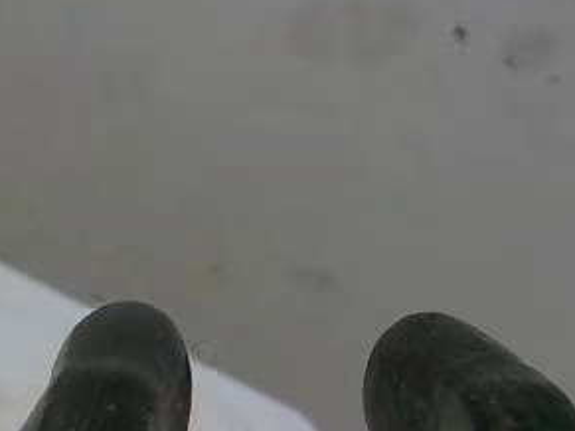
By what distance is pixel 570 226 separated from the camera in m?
0.50

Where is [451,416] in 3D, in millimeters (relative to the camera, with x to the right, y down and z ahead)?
(16, 19, 78)

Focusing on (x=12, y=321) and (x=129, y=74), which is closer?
(x=12, y=321)

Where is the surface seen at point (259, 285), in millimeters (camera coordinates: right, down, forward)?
(-21, 50, 569)

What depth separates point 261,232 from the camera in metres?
0.56

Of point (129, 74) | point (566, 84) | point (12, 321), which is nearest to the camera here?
point (12, 321)

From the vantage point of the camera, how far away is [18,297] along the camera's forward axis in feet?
1.11

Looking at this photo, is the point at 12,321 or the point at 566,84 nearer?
the point at 12,321

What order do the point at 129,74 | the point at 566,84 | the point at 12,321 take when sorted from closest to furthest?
the point at 12,321, the point at 566,84, the point at 129,74

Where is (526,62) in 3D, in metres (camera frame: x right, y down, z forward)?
(0.135, -0.087, 0.480)

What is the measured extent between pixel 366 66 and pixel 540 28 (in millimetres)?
100

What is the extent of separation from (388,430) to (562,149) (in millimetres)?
421

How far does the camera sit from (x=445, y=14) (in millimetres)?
485

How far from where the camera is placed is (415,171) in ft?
1.69

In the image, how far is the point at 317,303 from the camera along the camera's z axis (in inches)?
22.06

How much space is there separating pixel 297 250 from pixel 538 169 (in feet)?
0.53

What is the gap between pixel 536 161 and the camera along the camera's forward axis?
49.3 cm

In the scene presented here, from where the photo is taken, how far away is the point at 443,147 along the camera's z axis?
19.95 inches

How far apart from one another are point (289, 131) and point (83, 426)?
18.55 inches

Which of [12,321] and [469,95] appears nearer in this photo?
[12,321]

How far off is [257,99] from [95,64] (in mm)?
119

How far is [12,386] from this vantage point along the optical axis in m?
0.29

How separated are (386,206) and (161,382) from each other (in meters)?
0.46
